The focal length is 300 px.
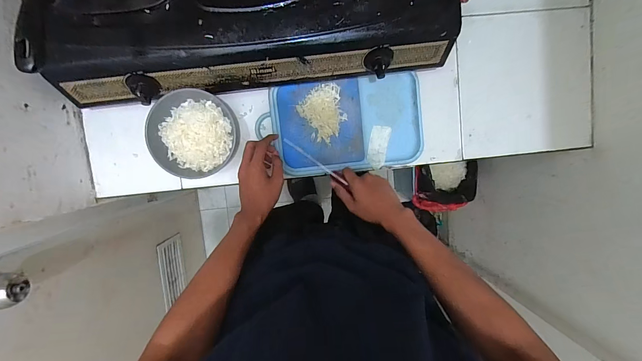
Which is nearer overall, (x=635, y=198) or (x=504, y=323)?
(x=504, y=323)

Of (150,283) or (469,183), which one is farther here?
(469,183)

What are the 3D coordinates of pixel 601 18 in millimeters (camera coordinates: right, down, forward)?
(562, -326, 608)

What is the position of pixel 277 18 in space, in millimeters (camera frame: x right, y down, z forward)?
(-71, -264, 493)

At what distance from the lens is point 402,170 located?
137.7 centimetres

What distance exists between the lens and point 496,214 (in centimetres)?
102.1

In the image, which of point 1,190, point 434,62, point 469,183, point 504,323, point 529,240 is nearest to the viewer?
point 504,323

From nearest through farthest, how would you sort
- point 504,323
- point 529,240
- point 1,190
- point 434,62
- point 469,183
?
point 504,323, point 1,190, point 434,62, point 529,240, point 469,183

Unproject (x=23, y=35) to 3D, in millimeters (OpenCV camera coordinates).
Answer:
(-339, -165, 345)

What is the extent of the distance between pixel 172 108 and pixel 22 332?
1.573ft

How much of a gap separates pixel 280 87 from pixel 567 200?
0.76 meters

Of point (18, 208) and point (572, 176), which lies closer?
point (18, 208)

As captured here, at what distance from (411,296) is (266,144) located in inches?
13.48

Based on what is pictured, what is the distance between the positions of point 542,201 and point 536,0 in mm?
510

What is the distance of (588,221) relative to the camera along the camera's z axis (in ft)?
2.41

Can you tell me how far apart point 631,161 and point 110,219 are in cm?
112.6

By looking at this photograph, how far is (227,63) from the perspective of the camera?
51.6 centimetres

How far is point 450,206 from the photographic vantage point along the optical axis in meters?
1.10

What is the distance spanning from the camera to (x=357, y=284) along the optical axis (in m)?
0.37

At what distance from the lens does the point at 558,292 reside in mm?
848

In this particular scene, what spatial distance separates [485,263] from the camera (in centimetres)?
112.7

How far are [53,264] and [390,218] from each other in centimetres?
65.4

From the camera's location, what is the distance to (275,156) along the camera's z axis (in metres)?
0.57
